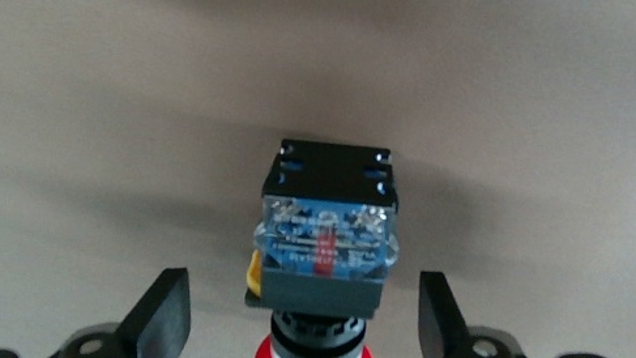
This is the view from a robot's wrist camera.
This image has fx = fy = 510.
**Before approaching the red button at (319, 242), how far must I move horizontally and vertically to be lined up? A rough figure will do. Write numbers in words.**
Zero centimetres right / three centimetres up.

